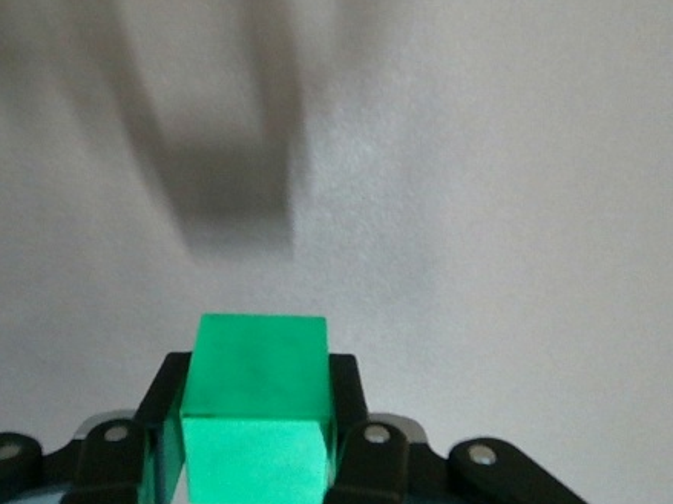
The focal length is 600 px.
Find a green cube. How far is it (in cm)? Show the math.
Pixel: (255, 418)
Edges: (178, 412), (333, 412)
Size in the image = 333 − 178 = 155 px
Physical size ≈ 3.4 cm
Depth = focal length × physical size / size in the image = 600 × 3.4 / 155 = 13.2 cm
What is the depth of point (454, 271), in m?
0.19
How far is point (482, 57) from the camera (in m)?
0.16
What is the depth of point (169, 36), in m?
0.15
